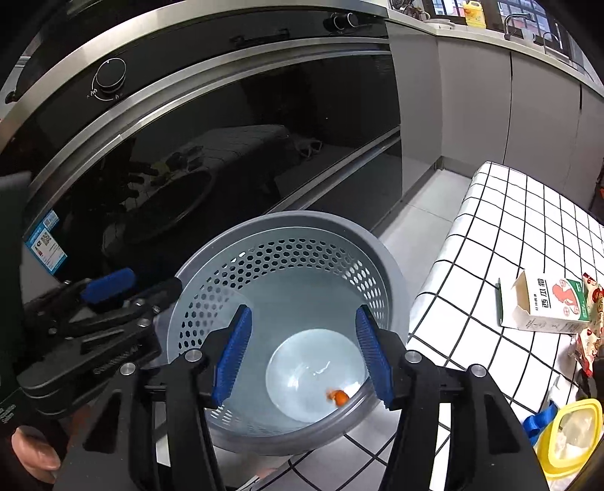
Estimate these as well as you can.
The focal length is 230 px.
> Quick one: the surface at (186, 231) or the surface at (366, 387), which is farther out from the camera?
the surface at (186, 231)
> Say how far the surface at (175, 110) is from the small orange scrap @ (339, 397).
around 50.1 centimeters
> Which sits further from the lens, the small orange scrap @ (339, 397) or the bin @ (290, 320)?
the bin
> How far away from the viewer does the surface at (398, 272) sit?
around 18.9 centimeters
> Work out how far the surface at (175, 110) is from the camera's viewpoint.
around 23.2 centimeters
